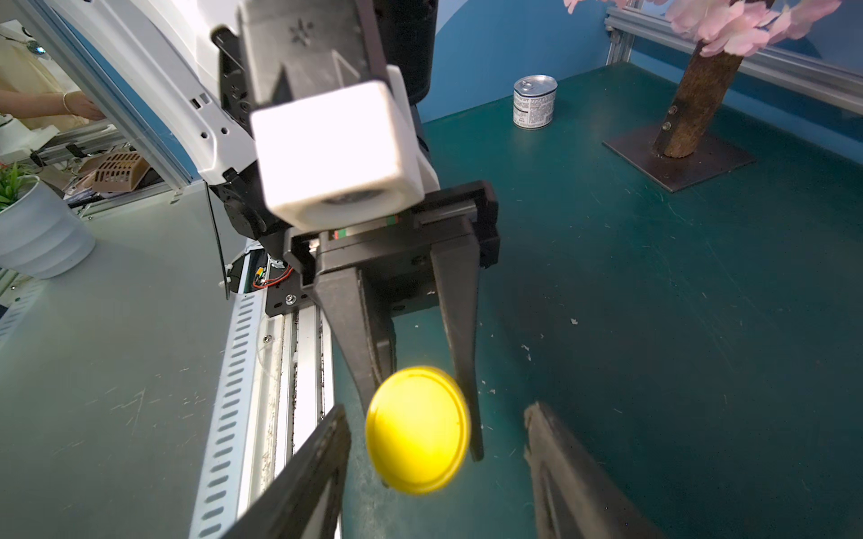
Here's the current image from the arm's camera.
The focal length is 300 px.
vertical aim offset for the yellow lid, gripper frame: Up by 0.3 cm.
the yellow lid distance from viewpoint: 9.4 cm.
